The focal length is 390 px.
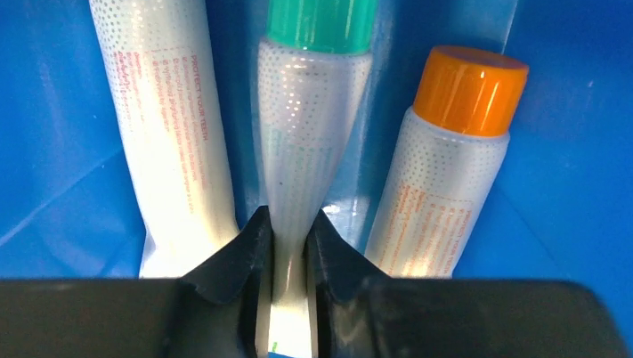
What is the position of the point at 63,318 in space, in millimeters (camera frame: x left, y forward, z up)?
(21, 31, -11)

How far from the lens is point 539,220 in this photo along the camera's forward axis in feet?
0.34

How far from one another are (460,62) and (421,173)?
0.03 m

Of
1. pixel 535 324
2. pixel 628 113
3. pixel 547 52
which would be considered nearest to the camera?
pixel 535 324

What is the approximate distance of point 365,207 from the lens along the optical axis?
15.2 cm

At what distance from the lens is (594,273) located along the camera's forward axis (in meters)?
0.09

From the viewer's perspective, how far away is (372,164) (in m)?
0.14

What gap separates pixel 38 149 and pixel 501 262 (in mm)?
135

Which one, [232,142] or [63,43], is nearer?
[63,43]

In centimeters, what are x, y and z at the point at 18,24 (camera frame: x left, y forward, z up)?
(6.9, 8.4, 3.6)

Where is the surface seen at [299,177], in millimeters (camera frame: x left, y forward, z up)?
(5, 110, 0)

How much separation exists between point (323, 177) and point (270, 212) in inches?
0.85

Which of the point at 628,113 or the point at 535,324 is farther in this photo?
the point at 628,113

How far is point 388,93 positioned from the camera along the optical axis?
0.13 metres

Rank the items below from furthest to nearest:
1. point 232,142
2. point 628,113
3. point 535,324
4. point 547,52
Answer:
point 232,142
point 547,52
point 628,113
point 535,324

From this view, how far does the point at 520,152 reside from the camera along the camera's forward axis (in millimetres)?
111

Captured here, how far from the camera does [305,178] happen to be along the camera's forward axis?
4.36 inches

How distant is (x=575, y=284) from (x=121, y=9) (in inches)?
4.18

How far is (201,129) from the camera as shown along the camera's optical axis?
0.12 metres

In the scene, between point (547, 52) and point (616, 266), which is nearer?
point (616, 266)

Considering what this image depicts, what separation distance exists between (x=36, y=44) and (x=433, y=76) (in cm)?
10.2

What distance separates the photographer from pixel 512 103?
104 millimetres

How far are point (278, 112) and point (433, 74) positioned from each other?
0.142 ft
